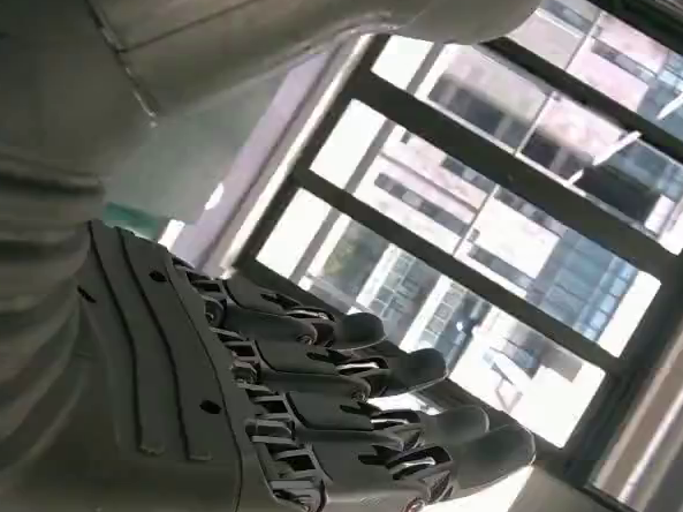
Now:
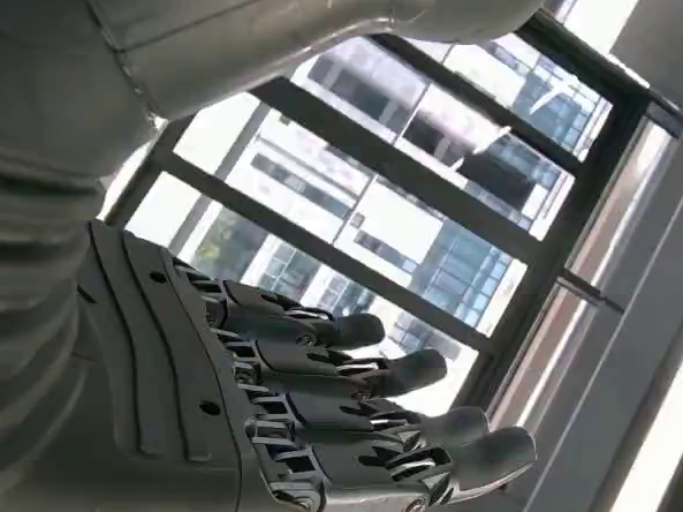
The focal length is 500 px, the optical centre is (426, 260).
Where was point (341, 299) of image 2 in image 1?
[455, 312]
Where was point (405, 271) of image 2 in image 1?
[520, 286]
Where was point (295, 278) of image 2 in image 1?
[410, 291]
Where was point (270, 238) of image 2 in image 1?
[388, 251]
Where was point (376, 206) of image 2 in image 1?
[489, 222]
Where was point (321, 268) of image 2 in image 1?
[440, 281]
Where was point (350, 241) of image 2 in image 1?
[465, 255]
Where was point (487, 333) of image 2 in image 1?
[615, 353]
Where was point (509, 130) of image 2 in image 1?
[638, 136]
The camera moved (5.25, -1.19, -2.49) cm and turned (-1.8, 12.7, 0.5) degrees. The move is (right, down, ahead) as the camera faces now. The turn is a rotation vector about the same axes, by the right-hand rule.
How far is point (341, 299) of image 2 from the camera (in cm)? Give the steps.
Match in image 1: (455, 312)
Lens distortion: small
Corrected for the turn = (455, 312) rotated by (1.8, -12.7, -0.5) degrees = (344, 297)
Shift in x = 344 - 341 = 3 px, too small to triangulate
Estimated depth ≈ 277.9 cm
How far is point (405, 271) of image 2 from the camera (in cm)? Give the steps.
Match in image 1: (520, 286)
Lens distortion: small
Corrected for the turn = (520, 286) rotated by (1.8, -12.7, -0.5) degrees = (408, 270)
Shift in x = 408 - 405 = 3 px, too small to triangulate
Estimated depth ≈ 286.4 cm
